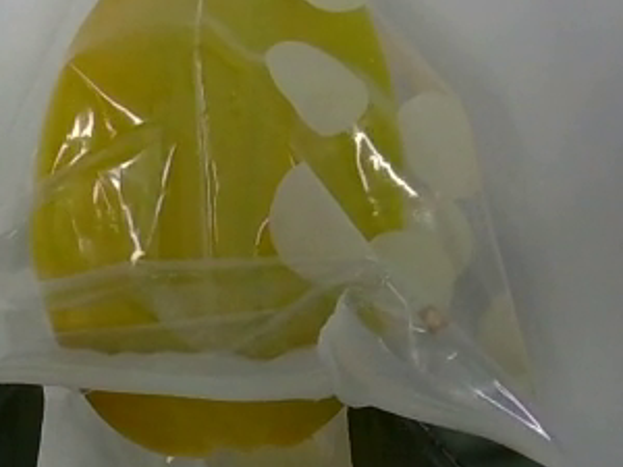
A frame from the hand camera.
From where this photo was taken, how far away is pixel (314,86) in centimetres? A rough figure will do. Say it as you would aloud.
Thirteen centimetres.
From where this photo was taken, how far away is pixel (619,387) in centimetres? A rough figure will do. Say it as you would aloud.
Eighteen centimetres.
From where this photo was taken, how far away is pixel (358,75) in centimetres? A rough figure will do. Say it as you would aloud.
Thirteen centimetres.
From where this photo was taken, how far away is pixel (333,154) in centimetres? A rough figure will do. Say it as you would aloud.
Twelve centimetres.
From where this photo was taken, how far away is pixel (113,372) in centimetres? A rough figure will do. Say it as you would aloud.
Twelve centimetres.
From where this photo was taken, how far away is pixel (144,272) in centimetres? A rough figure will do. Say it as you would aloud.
Twelve centimetres.
